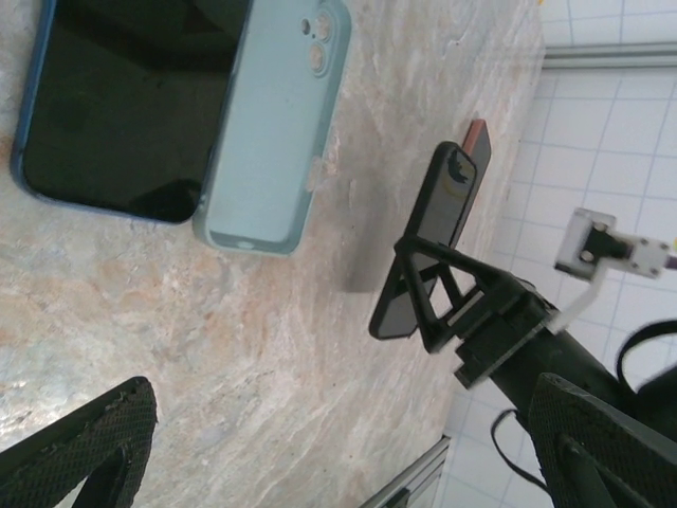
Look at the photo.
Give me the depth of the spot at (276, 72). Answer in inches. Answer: 8.6 inches
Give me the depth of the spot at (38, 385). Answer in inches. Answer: 6.1 inches
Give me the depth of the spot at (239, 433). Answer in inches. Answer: 10.3 inches
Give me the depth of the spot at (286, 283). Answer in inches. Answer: 10.5 inches
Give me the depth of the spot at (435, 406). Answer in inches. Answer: 25.4 inches
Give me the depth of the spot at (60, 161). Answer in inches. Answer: 5.5 inches
